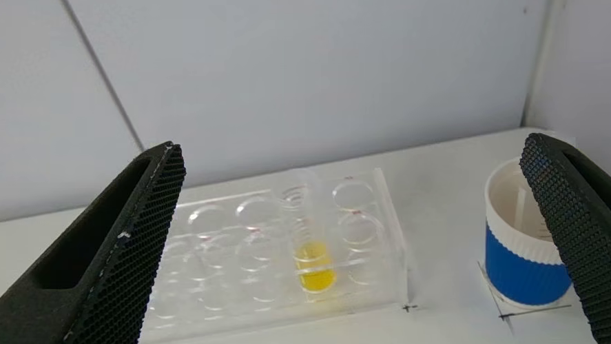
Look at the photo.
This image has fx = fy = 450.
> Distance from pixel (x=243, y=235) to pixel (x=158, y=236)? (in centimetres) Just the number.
29.6
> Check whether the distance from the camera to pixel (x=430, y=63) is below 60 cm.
yes
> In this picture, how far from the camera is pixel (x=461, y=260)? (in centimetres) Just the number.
35.7
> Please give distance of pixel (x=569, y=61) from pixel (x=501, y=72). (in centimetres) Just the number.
6.3
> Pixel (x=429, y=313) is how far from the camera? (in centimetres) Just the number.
32.9
